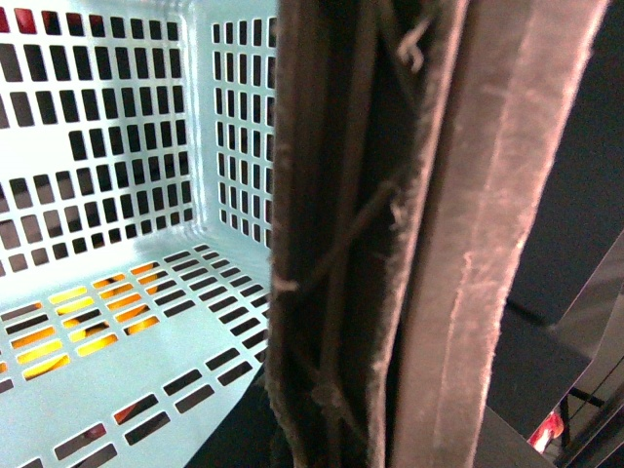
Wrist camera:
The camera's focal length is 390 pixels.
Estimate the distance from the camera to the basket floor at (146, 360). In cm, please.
24.5
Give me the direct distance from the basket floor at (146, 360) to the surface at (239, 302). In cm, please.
7.5
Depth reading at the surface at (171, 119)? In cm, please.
31.3
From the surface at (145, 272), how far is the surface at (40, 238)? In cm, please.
7.8
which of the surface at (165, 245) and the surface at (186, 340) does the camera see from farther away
surface at (165, 245)
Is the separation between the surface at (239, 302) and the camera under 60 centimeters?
yes
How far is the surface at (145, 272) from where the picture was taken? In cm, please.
32.2
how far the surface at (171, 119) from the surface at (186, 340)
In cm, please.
17.6
